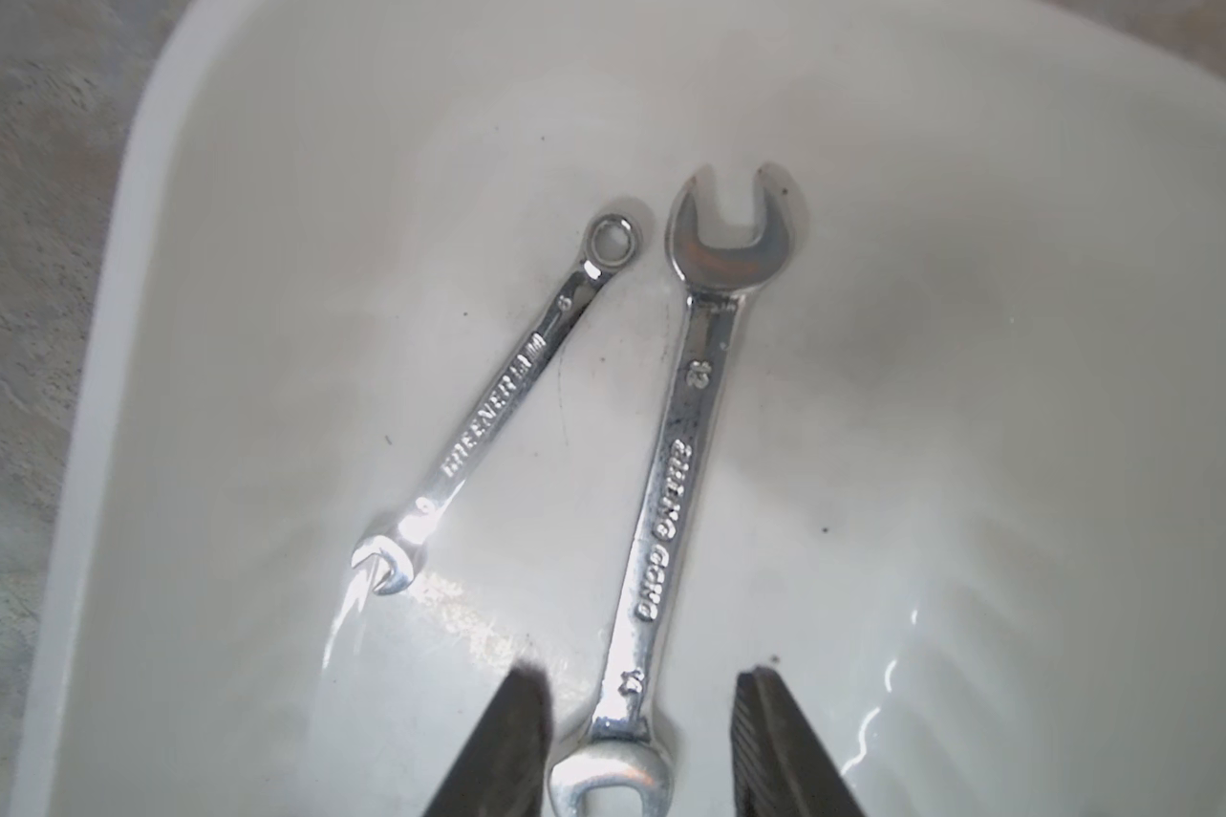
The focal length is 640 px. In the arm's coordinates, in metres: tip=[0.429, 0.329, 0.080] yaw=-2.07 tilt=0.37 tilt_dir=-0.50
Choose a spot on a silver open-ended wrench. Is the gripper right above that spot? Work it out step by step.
Silver open-ended wrench: at (618, 756)
Where the gripper would land: (648, 527)
Error right in the image ≈ -0.007 m
Error up in the image ≈ -0.055 m
Image right, in the arm's axes = (cos(yaw), sin(yaw)) = (cos(-2.07), sin(-2.07)) = (-0.479, -0.878)
Image up, in the arm's axes = (-sin(yaw), cos(yaw)) = (0.878, -0.479)
Move = error right × image right + error up × image up = -0.007 × (-0.479, -0.878) + (-0.055) × (0.878, -0.479) = (-0.045, 0.032) m
New position = tip + move = (0.429, 0.329) + (-0.045, 0.032) = (0.384, 0.361) m
Distance to move = √((-0.045)² + 0.032²) = 0.055 m
Lined up (within 0.02 m)? 0.055 ≥ 0.02, so no
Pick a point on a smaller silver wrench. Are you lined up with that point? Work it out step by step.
Smaller silver wrench: at (395, 541)
Where the gripper would land: (648, 527)
Error right in the image ≈ -0.060 m
Error up in the image ≈ -0.003 m
Image right, in the arm's axes = (cos(yaw), sin(yaw)) = (cos(-2.07), sin(-2.07)) = (-0.479, -0.878)
Image up, in the arm's axes = (-sin(yaw), cos(yaw)) = (0.878, -0.479)
Move = error right × image right + error up × image up = -0.060 × (-0.479, -0.878) + (-0.003) × (0.878, -0.479) = (0.026, 0.054) m
New position = tip + move = (0.429, 0.329) + (0.026, 0.054) = (0.455, 0.383) m
Distance to move = √(0.026² + 0.054²) = 0.060 m
Lined up (within 0.02 m)? 0.060 ≥ 0.02, so no
